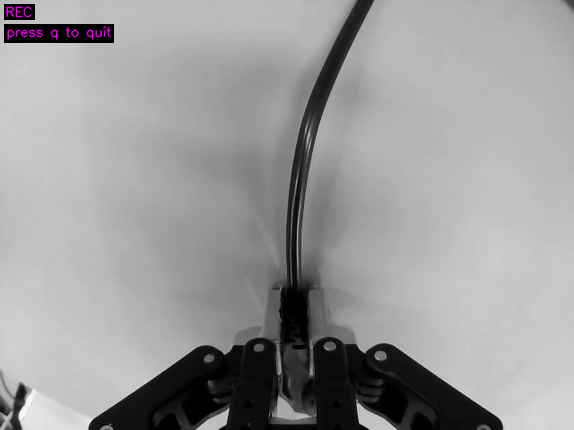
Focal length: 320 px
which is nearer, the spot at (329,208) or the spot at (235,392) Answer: The spot at (235,392).
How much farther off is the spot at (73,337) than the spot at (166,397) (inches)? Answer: 3.4 inches.
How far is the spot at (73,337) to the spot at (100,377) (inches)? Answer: 1.4 inches.
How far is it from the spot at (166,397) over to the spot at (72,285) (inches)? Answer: 4.6 inches.
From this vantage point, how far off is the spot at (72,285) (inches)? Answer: 6.0 inches.
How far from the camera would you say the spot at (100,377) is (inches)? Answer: 7.0 inches.
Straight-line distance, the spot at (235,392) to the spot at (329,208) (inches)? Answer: 3.5 inches.
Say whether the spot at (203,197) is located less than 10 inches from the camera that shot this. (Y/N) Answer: Y.
